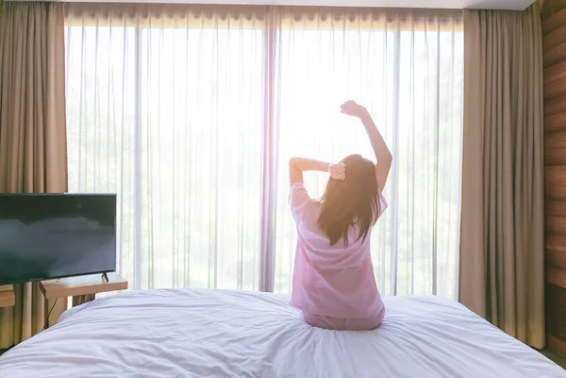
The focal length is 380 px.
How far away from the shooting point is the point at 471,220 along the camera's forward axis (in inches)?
109

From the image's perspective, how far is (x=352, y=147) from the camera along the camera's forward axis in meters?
2.80

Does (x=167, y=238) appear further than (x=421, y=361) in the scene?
Yes

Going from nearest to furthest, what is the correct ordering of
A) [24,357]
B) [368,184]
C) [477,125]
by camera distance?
[24,357] → [368,184] → [477,125]

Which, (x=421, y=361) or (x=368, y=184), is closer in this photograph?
(x=421, y=361)

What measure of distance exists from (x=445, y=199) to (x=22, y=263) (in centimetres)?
287

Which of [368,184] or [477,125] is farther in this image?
[477,125]

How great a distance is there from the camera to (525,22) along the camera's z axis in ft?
9.23

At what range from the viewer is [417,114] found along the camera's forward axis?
112 inches

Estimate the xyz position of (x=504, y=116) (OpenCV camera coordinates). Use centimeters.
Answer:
(162, -53, 277)

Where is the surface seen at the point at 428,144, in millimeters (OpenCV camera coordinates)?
(1102, -339, 2848)

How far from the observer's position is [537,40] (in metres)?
2.81

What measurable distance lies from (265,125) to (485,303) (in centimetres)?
208

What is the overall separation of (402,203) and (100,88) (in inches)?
94.6

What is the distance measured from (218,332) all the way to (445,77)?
2.54 meters

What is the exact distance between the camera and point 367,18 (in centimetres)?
283

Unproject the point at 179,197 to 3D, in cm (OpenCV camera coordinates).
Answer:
(-76, 7, 279)

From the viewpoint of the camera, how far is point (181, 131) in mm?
2795

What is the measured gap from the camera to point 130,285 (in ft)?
9.14

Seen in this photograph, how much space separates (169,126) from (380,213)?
1868mm

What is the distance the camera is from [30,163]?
2.64 metres

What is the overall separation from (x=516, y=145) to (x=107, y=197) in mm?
2901

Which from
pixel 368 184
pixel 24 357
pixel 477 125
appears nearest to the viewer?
pixel 24 357
